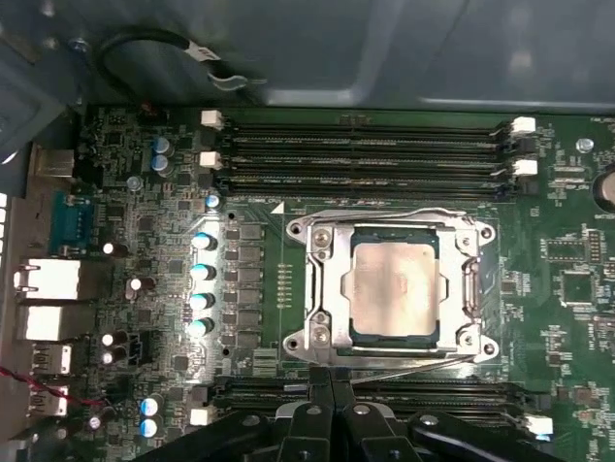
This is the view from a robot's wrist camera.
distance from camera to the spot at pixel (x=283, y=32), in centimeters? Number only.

14.6

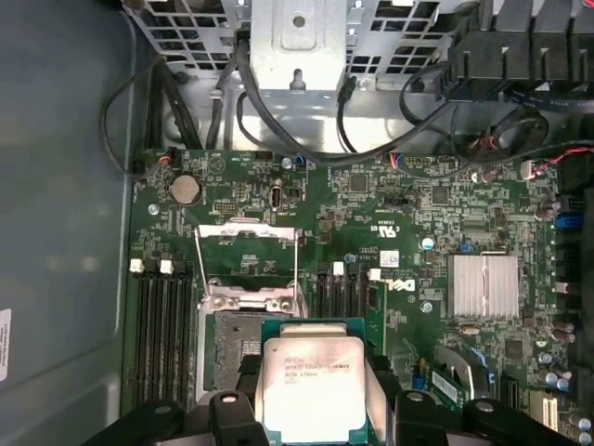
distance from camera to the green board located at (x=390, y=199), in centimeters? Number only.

25.7

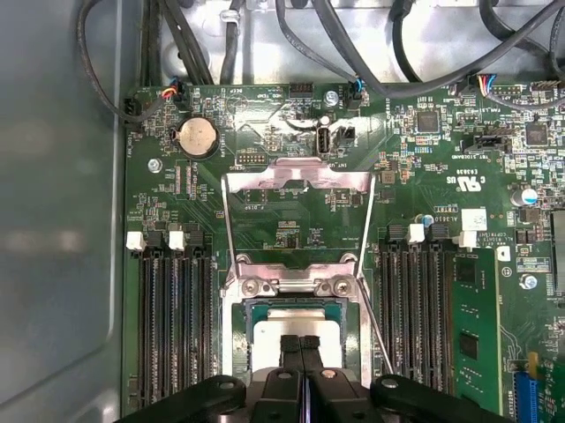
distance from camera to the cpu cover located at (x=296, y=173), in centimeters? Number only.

17.6

